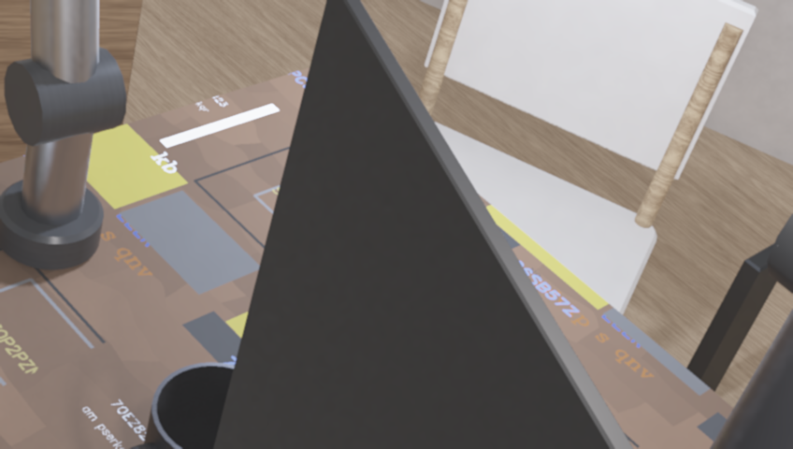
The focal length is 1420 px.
The range from the camera to the spot at column 101, row 128 is 1.064 m.
The spot at column 64, row 237 is at a depth of 1.103 m.
The spot at column 230, row 54 and the spot at column 555, row 435 sit about 2.672 m from each other.
From the viewpoint of this photo, the spot at column 555, row 435 is 0.469 m away.
The spot at column 510, row 252 is at a depth of 0.500 m.
